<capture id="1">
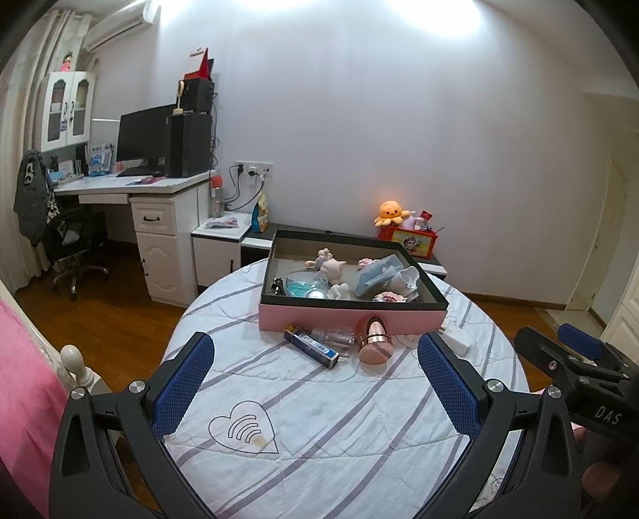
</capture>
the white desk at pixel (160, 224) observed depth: 106.8 cm
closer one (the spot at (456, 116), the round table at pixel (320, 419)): the round table at pixel (320, 419)
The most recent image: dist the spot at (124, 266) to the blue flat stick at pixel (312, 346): 198.2 cm
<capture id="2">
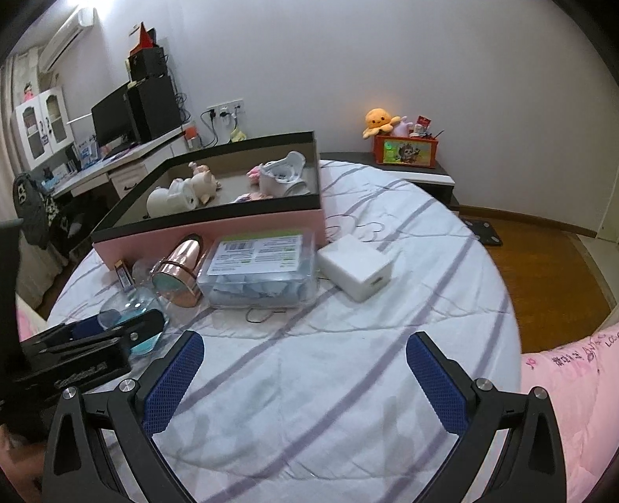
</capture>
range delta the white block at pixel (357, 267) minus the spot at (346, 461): 8.5 cm
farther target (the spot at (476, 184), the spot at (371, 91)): the spot at (476, 184)
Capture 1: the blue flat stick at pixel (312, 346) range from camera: 29.2 cm
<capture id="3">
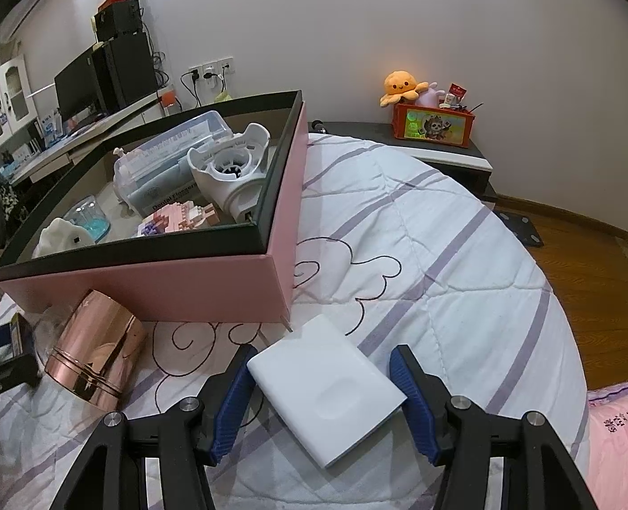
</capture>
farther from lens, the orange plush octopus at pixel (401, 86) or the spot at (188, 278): the orange plush octopus at pixel (401, 86)
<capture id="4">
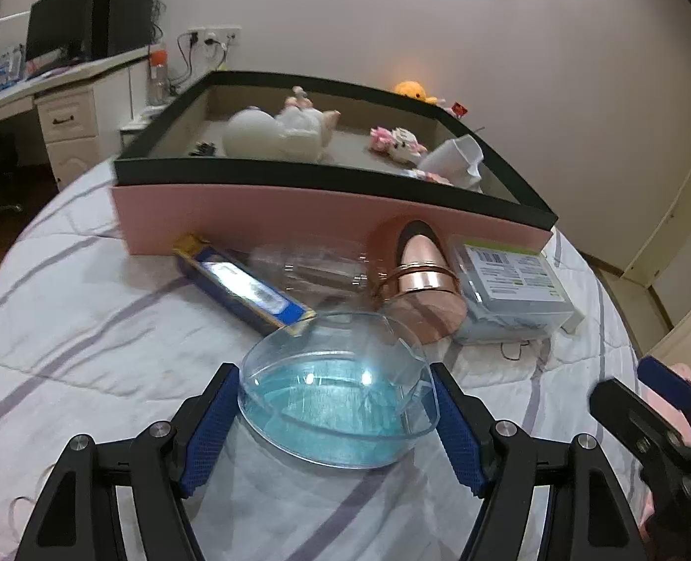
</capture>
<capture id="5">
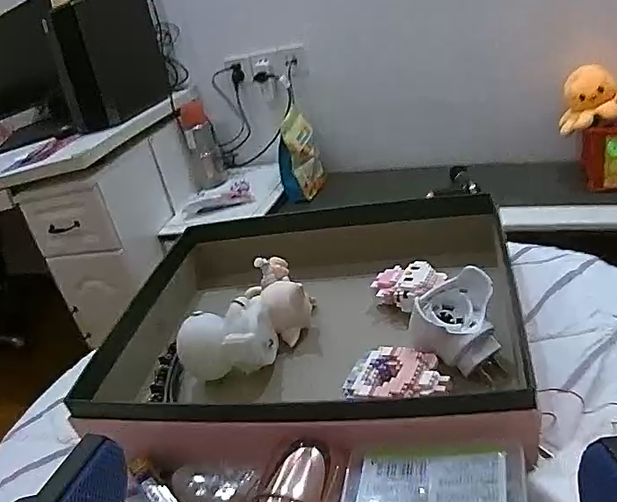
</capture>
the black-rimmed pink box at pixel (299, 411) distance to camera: 26.9 cm
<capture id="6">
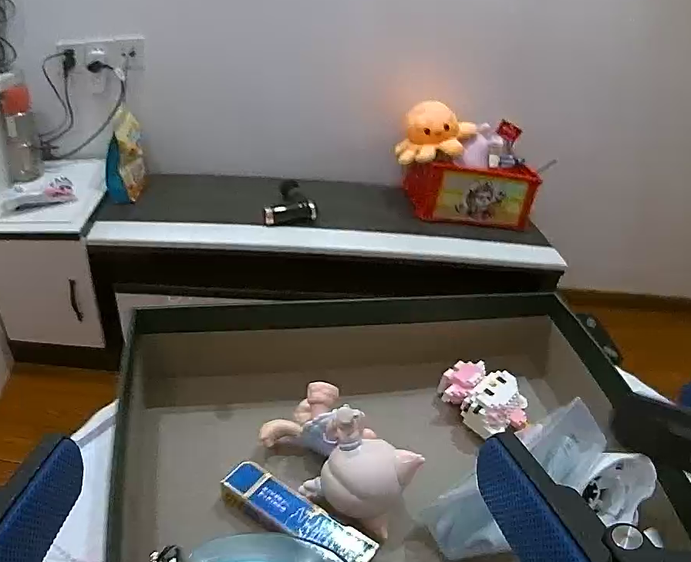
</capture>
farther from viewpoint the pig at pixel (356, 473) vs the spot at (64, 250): the spot at (64, 250)
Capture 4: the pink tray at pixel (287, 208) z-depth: 14.4 cm
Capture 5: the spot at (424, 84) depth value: 139.0 cm
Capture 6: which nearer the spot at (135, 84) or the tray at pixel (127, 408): the tray at pixel (127, 408)
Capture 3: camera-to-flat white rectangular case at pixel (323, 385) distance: 8.7 cm
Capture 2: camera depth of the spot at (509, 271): 104.5 cm
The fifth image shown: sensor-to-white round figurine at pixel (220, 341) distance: 35.9 cm
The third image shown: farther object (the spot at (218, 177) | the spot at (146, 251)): the spot at (218, 177)
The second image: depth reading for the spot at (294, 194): 26.1 cm
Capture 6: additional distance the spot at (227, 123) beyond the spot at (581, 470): 100.2 cm
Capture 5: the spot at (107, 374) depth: 35.6 cm
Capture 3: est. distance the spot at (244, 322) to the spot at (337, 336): 5.4 cm
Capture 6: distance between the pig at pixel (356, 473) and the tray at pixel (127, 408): 11.0 cm
